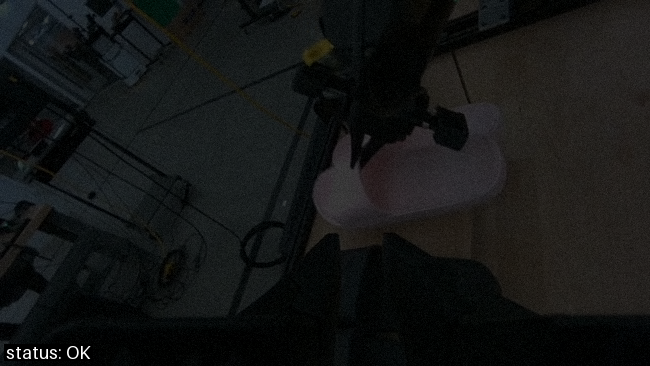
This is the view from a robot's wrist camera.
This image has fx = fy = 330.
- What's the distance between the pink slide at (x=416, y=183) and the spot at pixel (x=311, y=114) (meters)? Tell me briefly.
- Around 2.05 m, point to point.
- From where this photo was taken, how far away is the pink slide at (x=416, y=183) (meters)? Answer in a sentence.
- The pink slide at (x=416, y=183) sits about 0.43 m away.
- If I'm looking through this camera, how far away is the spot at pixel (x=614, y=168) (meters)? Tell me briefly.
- Roughly 0.38 m from the viewpoint.
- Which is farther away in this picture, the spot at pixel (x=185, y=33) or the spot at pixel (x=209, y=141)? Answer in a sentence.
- It's the spot at pixel (x=185, y=33).
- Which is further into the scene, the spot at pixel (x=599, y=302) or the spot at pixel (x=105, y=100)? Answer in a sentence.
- The spot at pixel (x=105, y=100) lies farther out.
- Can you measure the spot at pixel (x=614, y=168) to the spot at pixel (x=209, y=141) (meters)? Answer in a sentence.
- They're about 3.14 m apart.
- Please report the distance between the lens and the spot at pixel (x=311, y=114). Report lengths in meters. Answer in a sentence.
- The spot at pixel (x=311, y=114) sits about 2.40 m away.
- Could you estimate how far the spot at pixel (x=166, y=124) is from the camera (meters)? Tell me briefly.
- 4.14 m from the camera.
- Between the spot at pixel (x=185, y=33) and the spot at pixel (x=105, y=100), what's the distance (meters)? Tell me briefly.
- Estimated: 1.72 m.
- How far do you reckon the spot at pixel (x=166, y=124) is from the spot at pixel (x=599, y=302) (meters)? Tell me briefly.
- ~4.55 m
